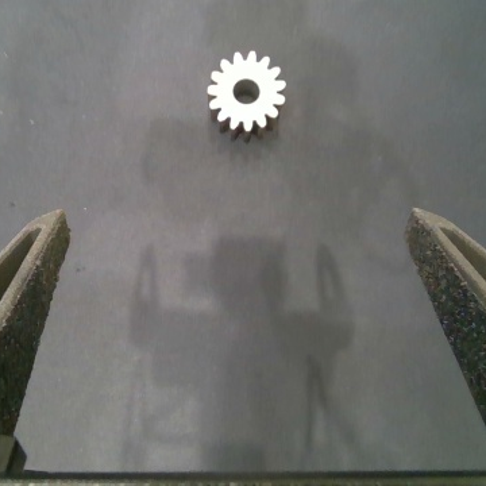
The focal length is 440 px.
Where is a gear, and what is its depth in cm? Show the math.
Position in the image: (246, 99)
Opposite edges: (231, 129), (259, 59)
Span in the image = sqrt((259 - 231)**2 + (129 - 59)**2) = 75 px
Real span ~ 4.0 cm
Depth = focal length * real span / span in the image = 440 * 4.0 / 75 = 23.5 cm
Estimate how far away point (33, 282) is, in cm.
9.9
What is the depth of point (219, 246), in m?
0.263
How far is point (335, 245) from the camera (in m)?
0.258
